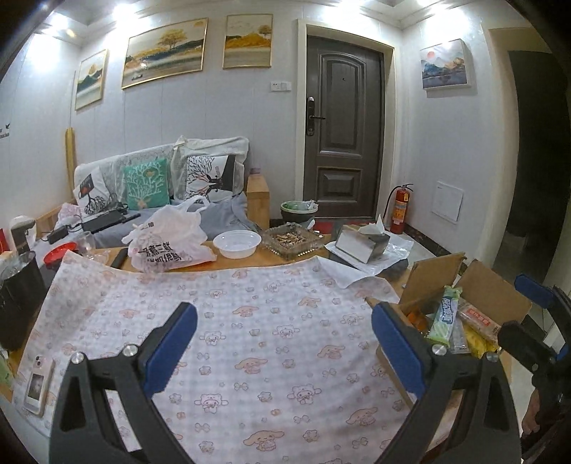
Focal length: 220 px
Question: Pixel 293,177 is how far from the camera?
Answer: 1.84 m

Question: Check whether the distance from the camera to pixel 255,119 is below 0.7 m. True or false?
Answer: False

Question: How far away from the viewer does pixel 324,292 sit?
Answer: 0.48 m

